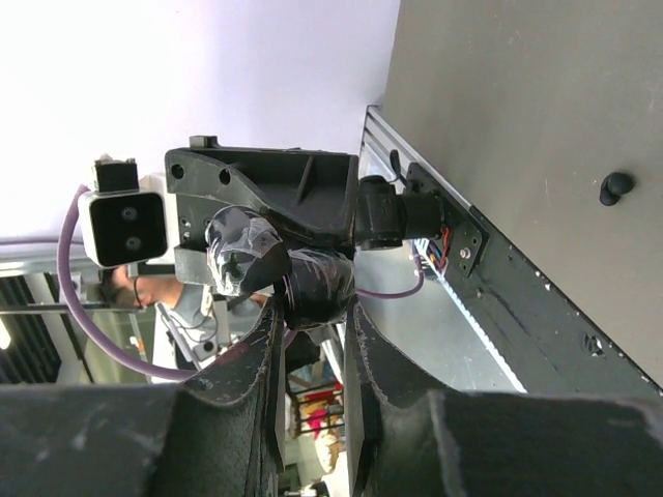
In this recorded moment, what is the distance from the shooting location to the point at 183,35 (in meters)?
0.608

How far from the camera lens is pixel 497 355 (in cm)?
46.7

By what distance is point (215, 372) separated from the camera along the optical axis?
8.2 centimetres

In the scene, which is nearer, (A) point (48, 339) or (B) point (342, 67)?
(B) point (342, 67)

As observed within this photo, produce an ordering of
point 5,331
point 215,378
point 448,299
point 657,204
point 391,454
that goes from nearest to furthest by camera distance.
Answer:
point 391,454 → point 215,378 → point 657,204 → point 448,299 → point 5,331

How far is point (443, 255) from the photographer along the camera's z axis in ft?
1.798

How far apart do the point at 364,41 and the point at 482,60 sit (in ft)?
0.970

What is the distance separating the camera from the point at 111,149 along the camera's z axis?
0.681 meters

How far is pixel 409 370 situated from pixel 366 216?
1.354 feet

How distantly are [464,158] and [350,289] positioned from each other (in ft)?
1.370

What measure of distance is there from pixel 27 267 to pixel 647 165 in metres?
0.916

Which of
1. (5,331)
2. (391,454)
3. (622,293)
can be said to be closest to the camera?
(391,454)

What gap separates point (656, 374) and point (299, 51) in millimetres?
633

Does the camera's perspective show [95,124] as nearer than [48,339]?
Yes

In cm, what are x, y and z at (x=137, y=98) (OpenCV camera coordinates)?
(-31.0, -24.5, 64.3)

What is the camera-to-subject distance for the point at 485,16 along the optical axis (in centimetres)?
43.8

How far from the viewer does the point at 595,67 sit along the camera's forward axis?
32.3 centimetres

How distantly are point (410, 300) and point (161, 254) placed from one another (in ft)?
1.597

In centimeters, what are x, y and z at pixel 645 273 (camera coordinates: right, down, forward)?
(23.6, 1.6, 30.0)

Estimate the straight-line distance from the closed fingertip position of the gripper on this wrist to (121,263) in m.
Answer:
0.147

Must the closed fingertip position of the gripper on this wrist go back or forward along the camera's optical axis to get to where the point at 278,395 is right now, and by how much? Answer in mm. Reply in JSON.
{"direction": "back", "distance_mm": 81}

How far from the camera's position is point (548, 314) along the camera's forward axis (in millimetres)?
392

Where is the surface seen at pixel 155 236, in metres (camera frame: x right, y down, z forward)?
(-0.106, -0.009, 0.246)

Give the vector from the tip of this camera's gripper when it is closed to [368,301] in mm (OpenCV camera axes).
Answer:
(81, 85, 705)

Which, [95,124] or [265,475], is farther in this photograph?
[95,124]

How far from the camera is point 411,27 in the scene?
0.591 m

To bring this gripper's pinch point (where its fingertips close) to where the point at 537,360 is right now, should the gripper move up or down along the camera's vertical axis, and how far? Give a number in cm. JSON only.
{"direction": "down", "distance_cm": 9.0}
